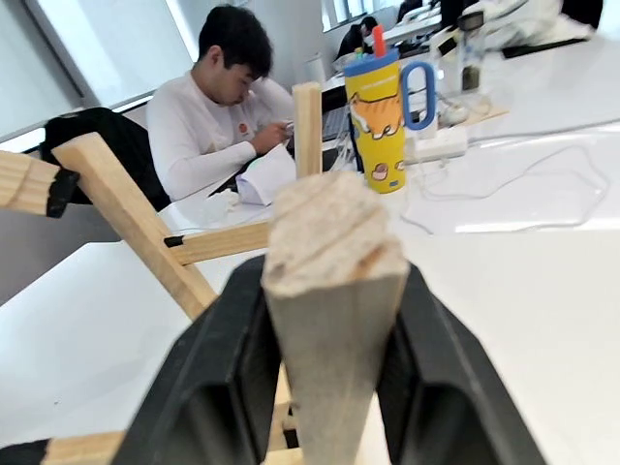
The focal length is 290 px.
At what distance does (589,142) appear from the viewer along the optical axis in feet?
1.503

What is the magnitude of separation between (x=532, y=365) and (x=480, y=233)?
180mm

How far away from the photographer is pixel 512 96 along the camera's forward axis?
710 mm

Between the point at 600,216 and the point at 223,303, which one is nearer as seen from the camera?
the point at 223,303

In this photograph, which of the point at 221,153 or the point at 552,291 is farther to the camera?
the point at 221,153

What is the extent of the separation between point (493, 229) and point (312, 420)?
0.373m

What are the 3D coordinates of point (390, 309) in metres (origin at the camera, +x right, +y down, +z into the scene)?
(0.016, 0.013, 0.061)

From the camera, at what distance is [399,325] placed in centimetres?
6.0

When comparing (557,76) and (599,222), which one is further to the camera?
(557,76)

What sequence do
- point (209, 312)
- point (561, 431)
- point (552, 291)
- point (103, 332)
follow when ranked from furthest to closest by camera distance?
point (103, 332)
point (552, 291)
point (561, 431)
point (209, 312)

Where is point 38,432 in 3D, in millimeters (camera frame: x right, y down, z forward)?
(-316, 213, 328)

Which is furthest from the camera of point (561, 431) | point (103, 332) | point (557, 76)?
point (557, 76)

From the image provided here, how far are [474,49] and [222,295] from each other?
1.004 m

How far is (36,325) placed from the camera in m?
0.516

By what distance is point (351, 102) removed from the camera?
45.9cm

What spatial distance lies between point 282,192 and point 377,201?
1.02 inches

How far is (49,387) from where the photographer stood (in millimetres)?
384

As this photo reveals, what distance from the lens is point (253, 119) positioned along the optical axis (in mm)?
1187

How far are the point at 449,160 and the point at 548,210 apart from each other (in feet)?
0.726

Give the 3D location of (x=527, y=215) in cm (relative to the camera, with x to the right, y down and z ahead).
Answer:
(26.8, -3.8, 37.4)

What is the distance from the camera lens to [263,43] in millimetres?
912

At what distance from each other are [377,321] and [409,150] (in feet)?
1.914

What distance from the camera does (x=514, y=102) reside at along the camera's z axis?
0.679 meters
